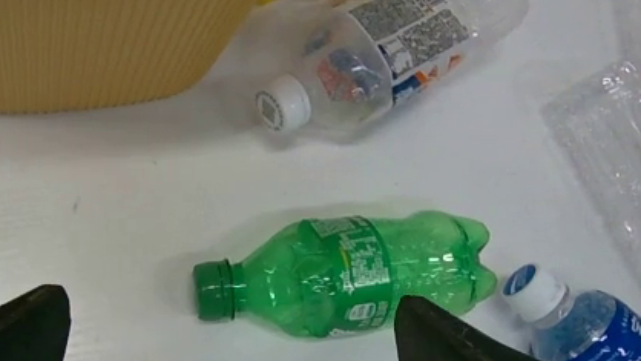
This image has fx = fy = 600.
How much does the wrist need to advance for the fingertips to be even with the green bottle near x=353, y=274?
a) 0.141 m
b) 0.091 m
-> b
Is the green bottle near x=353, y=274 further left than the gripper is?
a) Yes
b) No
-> b
